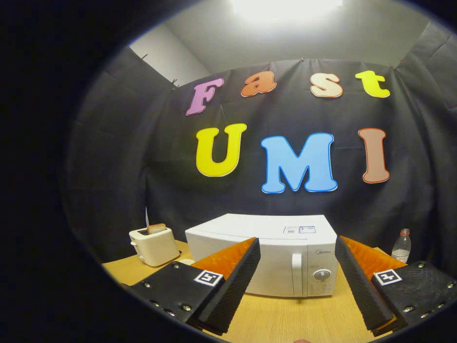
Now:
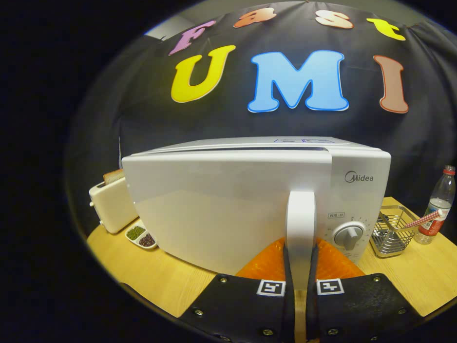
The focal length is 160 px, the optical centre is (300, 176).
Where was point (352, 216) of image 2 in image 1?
[322, 267]
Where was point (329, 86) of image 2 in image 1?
[322, 171]
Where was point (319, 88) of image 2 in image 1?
[315, 173]
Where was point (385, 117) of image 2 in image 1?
[368, 188]
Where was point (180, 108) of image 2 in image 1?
[205, 178]
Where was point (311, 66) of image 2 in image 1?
[308, 152]
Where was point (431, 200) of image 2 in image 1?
[393, 252]
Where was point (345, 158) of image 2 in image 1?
[314, 245]
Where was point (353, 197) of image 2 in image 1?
[320, 262]
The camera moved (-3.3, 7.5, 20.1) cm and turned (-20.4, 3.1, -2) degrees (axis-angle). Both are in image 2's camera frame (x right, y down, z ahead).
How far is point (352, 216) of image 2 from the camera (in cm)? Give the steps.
Match in image 1: (322, 267)
Lens distortion: too large to triangulate
Depth by eye ≈ 16.3 cm
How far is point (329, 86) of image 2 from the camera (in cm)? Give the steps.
Match in image 1: (322, 171)
Lens distortion: too large to triangulate
Depth by eye ≈ 46.3 cm
